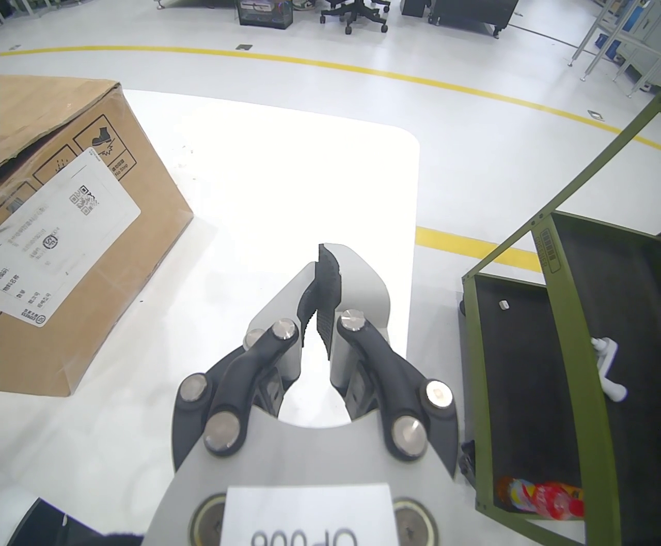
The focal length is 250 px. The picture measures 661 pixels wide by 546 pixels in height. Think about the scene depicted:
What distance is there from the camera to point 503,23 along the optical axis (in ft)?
7.03

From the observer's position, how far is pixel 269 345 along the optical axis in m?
0.08

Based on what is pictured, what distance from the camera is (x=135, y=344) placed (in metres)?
0.25

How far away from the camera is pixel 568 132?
1517mm

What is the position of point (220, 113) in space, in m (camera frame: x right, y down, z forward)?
(-0.180, -0.276, 0.441)

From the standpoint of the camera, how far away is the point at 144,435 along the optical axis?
213 mm

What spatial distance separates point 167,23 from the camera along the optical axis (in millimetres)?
2162

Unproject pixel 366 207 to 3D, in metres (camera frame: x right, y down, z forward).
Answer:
(0.064, -0.081, 0.342)

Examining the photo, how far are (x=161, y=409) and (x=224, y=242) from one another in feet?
0.61

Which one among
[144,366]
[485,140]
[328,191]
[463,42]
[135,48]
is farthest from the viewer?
[463,42]

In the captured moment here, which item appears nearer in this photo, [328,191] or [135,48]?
[328,191]

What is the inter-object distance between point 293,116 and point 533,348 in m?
0.93

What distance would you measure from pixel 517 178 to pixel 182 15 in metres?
3.31

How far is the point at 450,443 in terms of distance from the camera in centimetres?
5.9

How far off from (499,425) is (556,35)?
435.1 centimetres

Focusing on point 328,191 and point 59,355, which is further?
point 328,191

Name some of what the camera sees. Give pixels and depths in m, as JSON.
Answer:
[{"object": "red bottle", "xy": [541, 503], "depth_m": 0.444}, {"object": "white label", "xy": [56, 227], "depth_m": 0.174}, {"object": "green cart", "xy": [517, 290], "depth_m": 0.825}, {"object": "box", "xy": [77, 154], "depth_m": 0.173}]

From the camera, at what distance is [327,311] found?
11.2 cm
